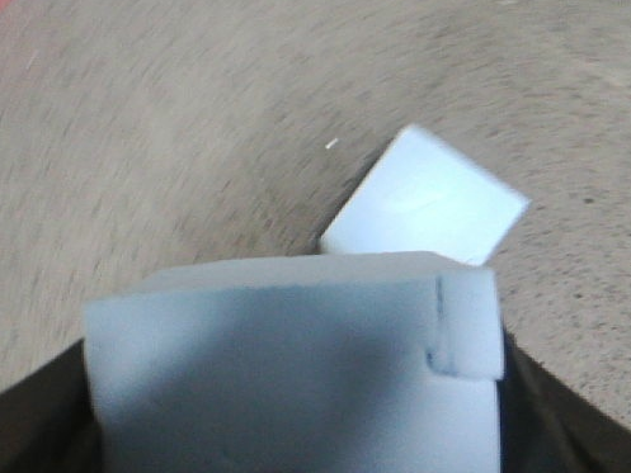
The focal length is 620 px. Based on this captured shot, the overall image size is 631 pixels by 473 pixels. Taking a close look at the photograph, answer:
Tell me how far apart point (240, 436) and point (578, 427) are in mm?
44

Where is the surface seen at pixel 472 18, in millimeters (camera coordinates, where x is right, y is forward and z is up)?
(85, 336, 118)

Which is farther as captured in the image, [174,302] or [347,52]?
[347,52]

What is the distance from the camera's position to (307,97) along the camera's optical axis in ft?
1.086

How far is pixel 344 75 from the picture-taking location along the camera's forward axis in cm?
33.3

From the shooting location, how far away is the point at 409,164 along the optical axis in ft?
0.833

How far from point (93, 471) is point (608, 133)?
11.84 inches

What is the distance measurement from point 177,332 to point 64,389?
16 millimetres

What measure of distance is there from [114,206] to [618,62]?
0.272 meters

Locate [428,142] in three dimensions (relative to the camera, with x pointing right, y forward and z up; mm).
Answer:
(47, 256, 39)

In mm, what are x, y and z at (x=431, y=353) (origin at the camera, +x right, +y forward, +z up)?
(16, 88, -16)

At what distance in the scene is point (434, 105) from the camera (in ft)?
1.064

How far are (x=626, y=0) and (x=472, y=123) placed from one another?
10.9 cm

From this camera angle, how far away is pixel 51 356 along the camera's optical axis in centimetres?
30.7

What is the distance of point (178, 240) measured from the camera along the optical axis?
12.47 inches

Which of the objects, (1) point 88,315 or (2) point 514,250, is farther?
(2) point 514,250

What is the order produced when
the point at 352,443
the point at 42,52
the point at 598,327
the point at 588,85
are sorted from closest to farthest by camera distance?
the point at 352,443 → the point at 598,327 → the point at 588,85 → the point at 42,52

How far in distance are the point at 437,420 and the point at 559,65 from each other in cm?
28.7

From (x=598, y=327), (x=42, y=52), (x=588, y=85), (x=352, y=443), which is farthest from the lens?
(x=42, y=52)

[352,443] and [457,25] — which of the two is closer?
[352,443]

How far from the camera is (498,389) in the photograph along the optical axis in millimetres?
100

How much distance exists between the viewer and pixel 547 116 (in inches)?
12.54

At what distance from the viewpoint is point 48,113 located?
0.340m
